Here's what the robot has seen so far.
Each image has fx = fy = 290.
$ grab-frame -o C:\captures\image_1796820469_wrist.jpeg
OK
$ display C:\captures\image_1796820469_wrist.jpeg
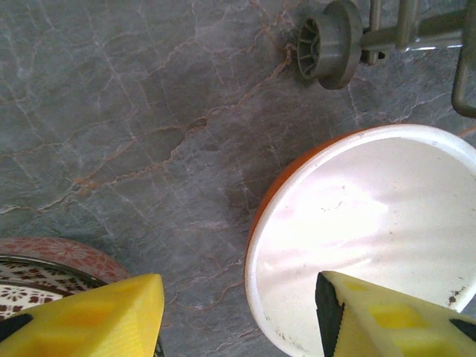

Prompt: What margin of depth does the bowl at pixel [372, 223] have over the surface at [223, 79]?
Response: 27 mm behind.

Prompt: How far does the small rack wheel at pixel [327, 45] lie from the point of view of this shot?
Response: Roughly 117 mm.

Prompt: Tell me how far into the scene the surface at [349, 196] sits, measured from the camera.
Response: The surface at [349, 196] sits about 166 mm away.

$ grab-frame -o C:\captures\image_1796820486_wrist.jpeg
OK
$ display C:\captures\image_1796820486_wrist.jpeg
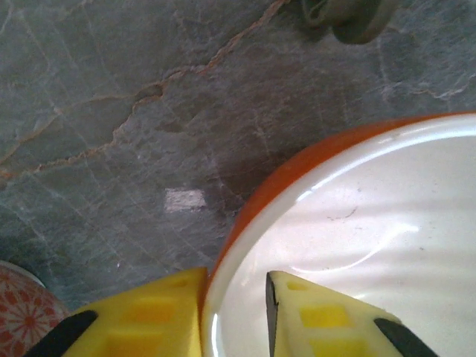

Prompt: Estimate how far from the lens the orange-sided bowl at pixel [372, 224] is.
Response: 124 mm.

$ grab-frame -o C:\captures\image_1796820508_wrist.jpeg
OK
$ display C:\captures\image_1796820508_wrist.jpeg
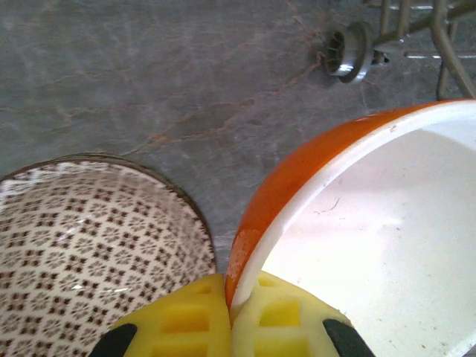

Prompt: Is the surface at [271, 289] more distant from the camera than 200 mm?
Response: no

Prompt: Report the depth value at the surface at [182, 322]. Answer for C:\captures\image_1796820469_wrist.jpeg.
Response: Its depth is about 186 mm.

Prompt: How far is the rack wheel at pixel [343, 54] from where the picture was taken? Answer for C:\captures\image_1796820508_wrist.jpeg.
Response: Depth: 173 mm.

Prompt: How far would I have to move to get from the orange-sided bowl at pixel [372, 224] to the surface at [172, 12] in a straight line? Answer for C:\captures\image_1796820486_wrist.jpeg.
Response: Looks like 111 mm.

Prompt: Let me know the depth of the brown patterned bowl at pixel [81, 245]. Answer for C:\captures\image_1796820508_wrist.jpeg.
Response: I'd say 178 mm.

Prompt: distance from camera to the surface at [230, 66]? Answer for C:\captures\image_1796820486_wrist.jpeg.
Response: Close to 101 mm.

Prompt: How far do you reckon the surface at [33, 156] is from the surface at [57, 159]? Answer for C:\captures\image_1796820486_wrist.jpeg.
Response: approx 8 mm

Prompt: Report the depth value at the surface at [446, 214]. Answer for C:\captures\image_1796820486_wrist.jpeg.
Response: It's roughly 114 mm from the lens.

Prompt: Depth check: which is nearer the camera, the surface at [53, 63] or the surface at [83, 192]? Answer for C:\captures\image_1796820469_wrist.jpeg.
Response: The closer one is the surface at [53, 63].

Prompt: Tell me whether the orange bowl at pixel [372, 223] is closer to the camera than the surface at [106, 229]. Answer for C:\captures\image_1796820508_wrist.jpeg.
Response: yes

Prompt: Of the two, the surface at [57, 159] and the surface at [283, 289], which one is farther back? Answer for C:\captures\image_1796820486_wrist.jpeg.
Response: The surface at [57, 159] is further away.

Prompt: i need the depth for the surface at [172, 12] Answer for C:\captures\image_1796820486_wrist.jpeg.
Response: 92 mm.

